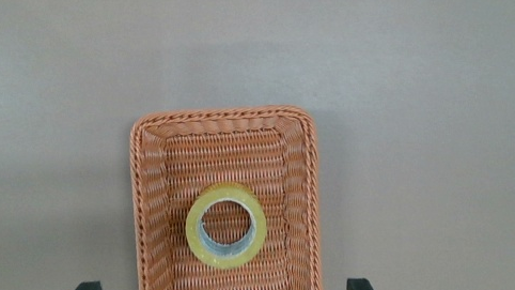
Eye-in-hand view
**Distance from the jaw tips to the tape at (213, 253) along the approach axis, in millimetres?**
Around 394 millimetres.

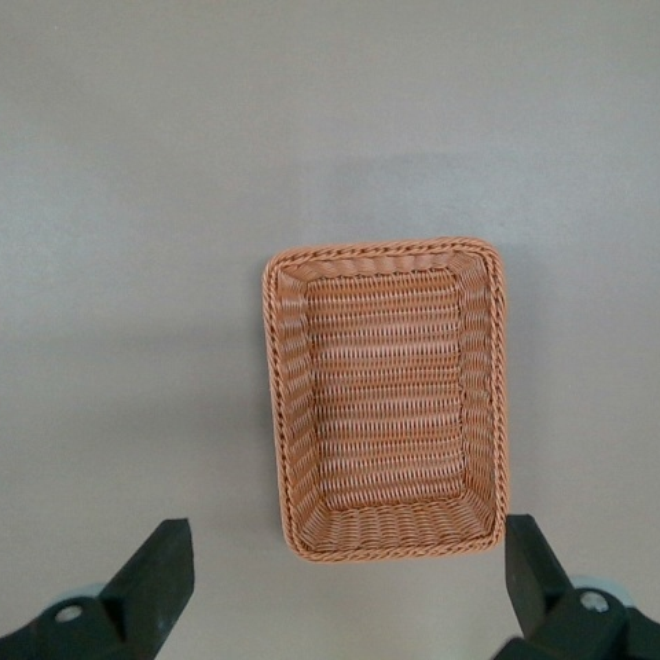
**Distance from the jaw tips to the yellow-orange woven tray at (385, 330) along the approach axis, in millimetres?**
Around 441 millimetres.

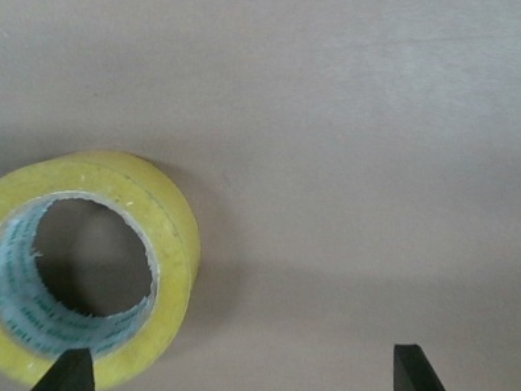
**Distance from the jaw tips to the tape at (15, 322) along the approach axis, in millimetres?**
Around 76 millimetres.

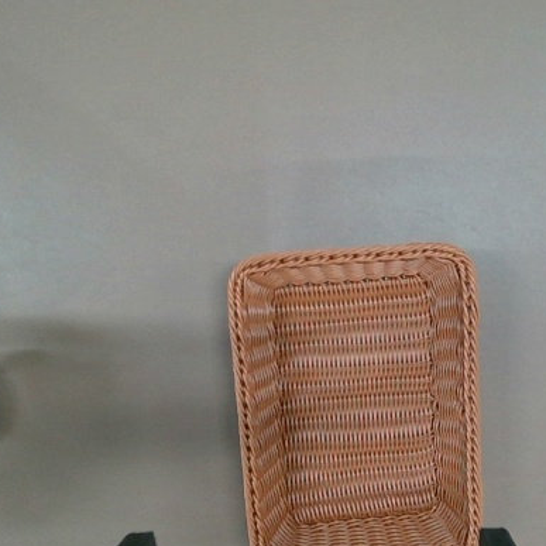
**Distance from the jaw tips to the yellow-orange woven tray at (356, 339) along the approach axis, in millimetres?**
Around 439 millimetres.

